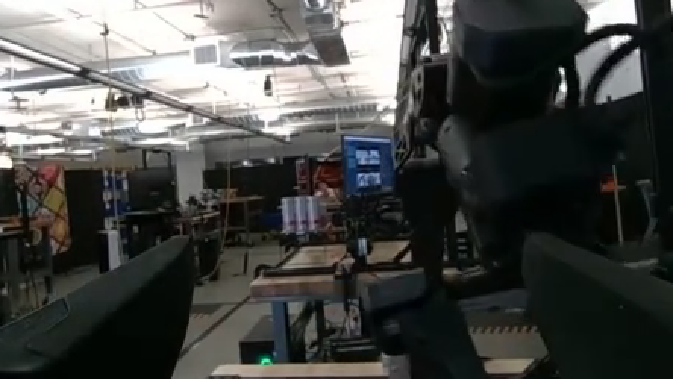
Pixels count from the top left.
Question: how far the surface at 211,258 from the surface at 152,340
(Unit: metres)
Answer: 5.42m

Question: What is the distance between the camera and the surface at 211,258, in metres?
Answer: It's about 5.29m away.

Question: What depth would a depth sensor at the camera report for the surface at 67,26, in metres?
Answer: The surface at 67,26 sits about 4.50m away.

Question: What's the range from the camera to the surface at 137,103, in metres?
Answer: Its depth is about 5.40m.

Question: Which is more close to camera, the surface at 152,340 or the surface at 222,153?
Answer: That would be the surface at 152,340.

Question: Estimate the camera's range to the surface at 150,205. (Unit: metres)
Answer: Its depth is about 5.24m.

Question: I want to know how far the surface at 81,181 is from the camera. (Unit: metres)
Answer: 5.04m, roughly.

